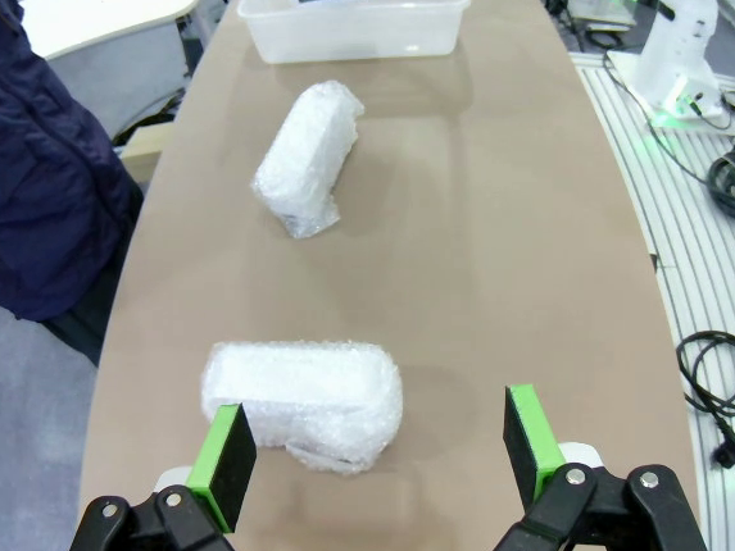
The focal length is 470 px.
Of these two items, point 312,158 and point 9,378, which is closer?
point 312,158

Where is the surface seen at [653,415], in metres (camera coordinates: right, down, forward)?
(0.272, 0.134, 0.373)

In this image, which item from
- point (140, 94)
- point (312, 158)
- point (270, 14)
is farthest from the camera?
point (140, 94)

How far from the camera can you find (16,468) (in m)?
1.242

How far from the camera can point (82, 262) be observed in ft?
1.844

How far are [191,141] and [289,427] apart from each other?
43.0cm

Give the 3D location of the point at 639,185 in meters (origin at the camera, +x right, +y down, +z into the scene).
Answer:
(0.446, -0.149, 0.669)

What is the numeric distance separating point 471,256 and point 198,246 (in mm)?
297

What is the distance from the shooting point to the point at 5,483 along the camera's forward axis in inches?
47.65

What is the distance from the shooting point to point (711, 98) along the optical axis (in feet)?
2.346

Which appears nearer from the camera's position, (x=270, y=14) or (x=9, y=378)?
(x=270, y=14)

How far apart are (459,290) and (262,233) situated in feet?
0.720

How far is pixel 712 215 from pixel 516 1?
0.518 metres

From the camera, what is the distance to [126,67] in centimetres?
223.7

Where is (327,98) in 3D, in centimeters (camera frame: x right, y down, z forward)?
(-4.4, -19.5, 48.8)

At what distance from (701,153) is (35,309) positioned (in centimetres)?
114.9

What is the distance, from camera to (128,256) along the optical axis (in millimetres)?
500

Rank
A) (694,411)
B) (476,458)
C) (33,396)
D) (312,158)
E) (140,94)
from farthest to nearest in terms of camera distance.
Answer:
(140,94) → (33,396) → (694,411) → (312,158) → (476,458)

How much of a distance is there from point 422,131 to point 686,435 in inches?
18.10

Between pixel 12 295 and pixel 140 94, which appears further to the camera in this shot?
pixel 140 94

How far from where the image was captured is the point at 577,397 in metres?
0.390

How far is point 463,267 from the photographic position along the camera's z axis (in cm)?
46.5

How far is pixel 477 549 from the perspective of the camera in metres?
0.334
